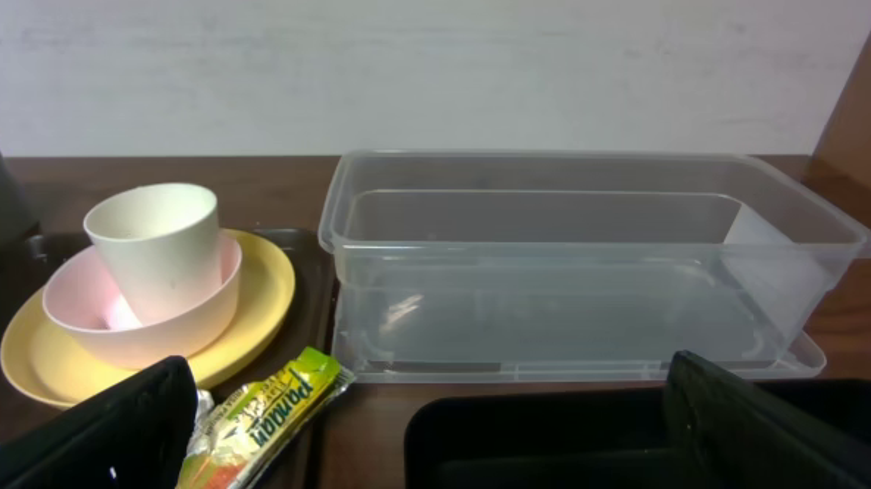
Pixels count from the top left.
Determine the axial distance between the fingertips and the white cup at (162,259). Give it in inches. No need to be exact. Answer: Something like 7in.
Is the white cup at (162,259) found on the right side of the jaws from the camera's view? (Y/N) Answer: N.
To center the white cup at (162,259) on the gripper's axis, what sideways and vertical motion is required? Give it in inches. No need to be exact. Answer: Move the gripper 6in to the left and 3in down.
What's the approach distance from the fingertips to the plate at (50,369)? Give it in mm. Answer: Estimated 157mm.
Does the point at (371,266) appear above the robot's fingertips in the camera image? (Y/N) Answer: Y.
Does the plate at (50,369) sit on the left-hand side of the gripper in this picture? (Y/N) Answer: Y.
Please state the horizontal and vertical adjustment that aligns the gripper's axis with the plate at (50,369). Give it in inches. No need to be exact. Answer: Aligning the claw with the plate at (50,369) in gripper coordinates takes 9in to the left and 5in down.
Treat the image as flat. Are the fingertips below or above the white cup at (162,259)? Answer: The fingertips appear below the white cup at (162,259) in the image.
